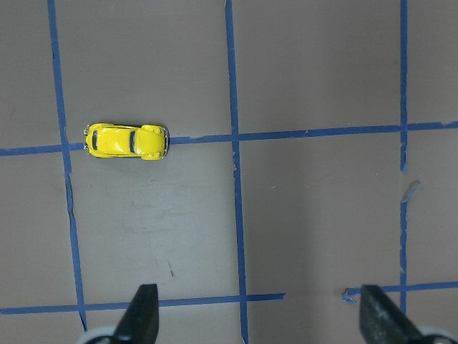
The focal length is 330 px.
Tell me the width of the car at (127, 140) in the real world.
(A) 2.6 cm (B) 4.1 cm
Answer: (B) 4.1 cm
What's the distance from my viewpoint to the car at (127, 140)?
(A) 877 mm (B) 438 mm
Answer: (B) 438 mm
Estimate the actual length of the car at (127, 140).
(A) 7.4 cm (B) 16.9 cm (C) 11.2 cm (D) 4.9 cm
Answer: (C) 11.2 cm
